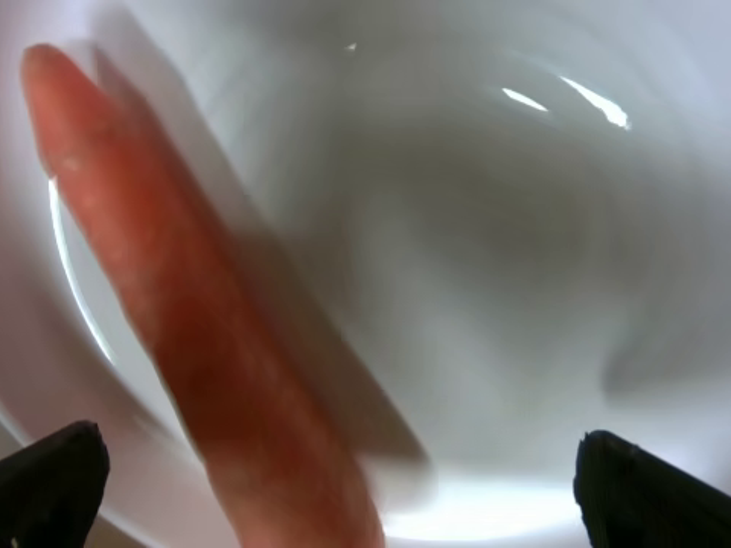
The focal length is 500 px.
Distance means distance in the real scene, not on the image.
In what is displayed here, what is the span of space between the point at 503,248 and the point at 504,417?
44 mm

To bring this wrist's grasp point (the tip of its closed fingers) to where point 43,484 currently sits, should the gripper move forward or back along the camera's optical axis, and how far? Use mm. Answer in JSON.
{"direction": "back", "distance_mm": 21}

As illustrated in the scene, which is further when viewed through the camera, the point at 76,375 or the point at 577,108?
the point at 76,375

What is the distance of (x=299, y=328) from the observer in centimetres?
11.1

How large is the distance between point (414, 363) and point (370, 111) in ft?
0.183

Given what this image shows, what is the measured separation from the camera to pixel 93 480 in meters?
0.089

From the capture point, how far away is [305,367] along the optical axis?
0.381 feet

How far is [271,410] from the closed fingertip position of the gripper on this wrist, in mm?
22

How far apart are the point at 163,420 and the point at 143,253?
0.050m

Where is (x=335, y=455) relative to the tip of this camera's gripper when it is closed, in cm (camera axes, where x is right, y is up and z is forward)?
(-0.2, -1.1, 2.6)

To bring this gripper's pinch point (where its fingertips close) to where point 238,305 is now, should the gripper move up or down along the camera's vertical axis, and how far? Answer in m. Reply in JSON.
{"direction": "up", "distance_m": 0.027}

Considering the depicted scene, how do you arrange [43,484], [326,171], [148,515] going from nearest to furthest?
[43,484], [326,171], [148,515]

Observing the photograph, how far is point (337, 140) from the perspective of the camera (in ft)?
0.300

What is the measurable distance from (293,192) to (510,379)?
0.208ft

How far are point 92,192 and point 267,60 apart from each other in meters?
0.042

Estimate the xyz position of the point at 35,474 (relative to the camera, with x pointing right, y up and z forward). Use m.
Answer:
(-0.050, -0.030, 0.072)

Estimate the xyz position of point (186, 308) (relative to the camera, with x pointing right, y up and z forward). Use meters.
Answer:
(-0.037, -0.007, 0.101)

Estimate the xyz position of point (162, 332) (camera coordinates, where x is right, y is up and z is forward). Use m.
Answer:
(-0.043, -0.012, 0.102)

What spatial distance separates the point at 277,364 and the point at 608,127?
8.1 centimetres

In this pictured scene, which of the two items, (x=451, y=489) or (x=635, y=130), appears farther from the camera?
(x=451, y=489)

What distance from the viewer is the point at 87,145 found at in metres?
0.091

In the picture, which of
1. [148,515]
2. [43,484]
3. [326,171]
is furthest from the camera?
[148,515]

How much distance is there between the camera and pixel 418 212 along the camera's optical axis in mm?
96

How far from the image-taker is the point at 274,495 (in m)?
0.112

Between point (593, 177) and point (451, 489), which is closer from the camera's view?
point (593, 177)

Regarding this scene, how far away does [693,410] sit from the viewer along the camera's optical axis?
4.38 inches

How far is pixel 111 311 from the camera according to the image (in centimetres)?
11.0
